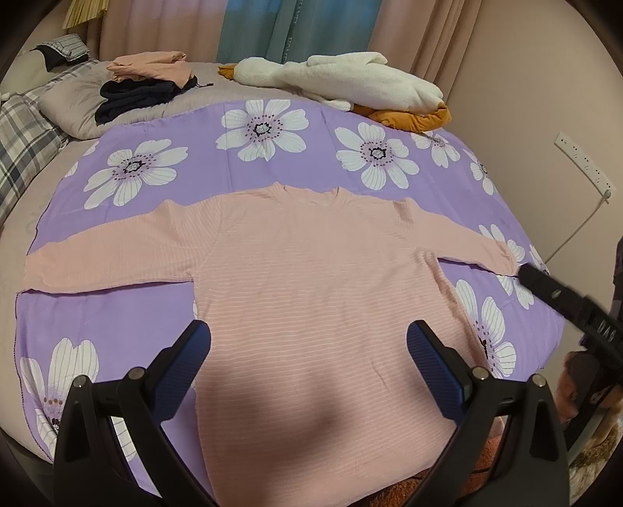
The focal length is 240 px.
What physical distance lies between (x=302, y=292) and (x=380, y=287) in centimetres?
11.1

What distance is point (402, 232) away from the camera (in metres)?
0.401

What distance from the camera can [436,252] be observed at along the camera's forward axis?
39.1cm

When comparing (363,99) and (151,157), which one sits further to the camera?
(363,99)

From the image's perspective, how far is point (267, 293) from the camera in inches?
10.92

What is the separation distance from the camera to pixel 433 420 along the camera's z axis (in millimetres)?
207

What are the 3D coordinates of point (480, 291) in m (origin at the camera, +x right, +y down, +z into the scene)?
(0.319, 0.069, 0.369)

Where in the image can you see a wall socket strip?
[584, 163]

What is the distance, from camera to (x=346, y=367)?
23.7 centimetres

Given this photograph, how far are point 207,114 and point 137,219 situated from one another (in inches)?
14.91

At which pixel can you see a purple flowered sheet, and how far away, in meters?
[312, 156], 0.512 meters

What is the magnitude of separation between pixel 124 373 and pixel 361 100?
84.7 cm

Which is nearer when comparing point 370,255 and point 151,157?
point 370,255

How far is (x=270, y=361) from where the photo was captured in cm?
22.5

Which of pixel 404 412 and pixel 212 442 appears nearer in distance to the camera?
pixel 212 442

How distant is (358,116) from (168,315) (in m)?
0.701

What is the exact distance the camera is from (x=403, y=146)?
610 mm

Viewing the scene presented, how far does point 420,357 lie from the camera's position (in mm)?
93

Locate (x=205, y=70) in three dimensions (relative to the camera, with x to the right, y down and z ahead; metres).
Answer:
(-0.479, -0.820, 0.748)
